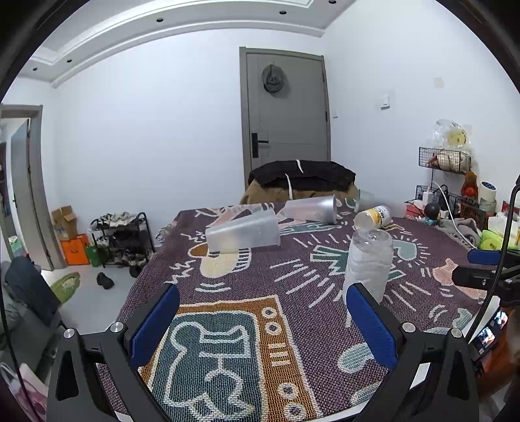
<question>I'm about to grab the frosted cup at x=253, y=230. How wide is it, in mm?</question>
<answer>65</answer>
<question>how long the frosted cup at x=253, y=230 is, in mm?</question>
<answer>152</answer>
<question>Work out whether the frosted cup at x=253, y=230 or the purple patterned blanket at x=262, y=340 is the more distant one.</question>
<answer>frosted cup</answer>
